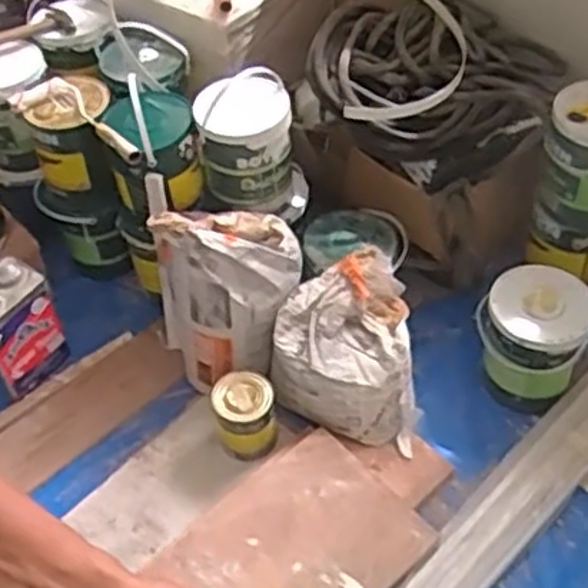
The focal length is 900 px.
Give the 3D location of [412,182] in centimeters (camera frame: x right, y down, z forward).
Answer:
(22.9, -21.6, 174.1)

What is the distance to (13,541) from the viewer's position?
0.431 metres

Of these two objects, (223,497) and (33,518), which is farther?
(223,497)

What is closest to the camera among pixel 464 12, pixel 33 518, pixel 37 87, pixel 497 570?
pixel 33 518

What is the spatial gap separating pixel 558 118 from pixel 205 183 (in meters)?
0.645

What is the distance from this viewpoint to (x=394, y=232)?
1.766 meters

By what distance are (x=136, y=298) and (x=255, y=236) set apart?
41.6 centimetres

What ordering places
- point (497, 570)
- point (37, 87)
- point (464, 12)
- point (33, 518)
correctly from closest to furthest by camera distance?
point (33, 518) → point (497, 570) → point (37, 87) → point (464, 12)

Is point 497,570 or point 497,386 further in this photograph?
point 497,386

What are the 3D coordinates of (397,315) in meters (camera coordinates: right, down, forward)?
(0.183, 0.037, 1.619)

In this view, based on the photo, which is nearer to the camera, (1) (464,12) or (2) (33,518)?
(2) (33,518)

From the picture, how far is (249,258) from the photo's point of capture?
5.098 ft

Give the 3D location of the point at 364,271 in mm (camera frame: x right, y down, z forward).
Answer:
(126, -42, 1632)

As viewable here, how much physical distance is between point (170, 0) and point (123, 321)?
2.176 feet

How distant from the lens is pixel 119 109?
62.77 inches

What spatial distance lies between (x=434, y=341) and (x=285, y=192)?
0.418m

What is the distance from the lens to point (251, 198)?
1691mm

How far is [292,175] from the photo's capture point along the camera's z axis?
1.796 m

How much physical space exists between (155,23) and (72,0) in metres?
0.269

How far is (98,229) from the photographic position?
1816 millimetres

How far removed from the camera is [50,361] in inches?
70.00

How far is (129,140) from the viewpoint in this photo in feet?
5.134

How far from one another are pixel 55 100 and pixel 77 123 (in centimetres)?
7.4
